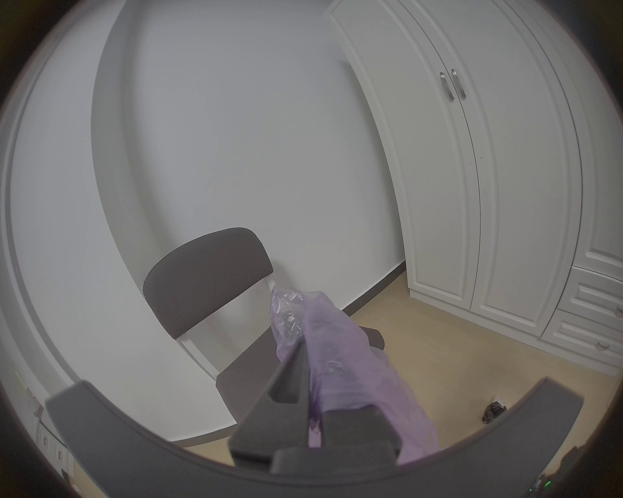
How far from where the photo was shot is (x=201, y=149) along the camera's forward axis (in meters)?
0.55

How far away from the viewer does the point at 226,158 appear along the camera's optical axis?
1.983 feet

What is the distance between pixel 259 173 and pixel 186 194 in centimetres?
31.7

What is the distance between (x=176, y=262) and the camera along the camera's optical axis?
369 millimetres

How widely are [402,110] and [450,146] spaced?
25.0cm

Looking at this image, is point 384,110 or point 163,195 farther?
point 384,110

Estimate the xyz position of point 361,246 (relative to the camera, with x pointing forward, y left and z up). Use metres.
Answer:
(0.997, -0.311, 0.021)

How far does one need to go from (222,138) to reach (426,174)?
0.88 metres

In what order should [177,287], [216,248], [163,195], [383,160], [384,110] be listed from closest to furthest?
[177,287], [216,248], [163,195], [384,110], [383,160]

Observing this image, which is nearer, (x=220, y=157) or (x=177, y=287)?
(x=177, y=287)

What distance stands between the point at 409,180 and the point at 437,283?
1.826 ft

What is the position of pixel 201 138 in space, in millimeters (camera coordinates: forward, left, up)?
(539, 451, 458)

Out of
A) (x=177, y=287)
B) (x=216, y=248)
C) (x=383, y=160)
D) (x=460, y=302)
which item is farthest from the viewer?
(x=383, y=160)

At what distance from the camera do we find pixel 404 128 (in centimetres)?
55.9

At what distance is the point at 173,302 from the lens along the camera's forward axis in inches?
13.63

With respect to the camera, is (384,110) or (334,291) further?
(334,291)

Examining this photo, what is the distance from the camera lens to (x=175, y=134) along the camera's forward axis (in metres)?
0.48

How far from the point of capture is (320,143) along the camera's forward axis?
777 millimetres

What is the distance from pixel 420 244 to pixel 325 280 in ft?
1.77

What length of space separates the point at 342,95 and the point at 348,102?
0.180 feet

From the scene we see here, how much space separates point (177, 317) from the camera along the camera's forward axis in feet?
1.14

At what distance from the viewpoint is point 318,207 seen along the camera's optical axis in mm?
829

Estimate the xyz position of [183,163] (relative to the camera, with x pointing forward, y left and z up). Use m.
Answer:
(0.529, 0.508, 0.346)
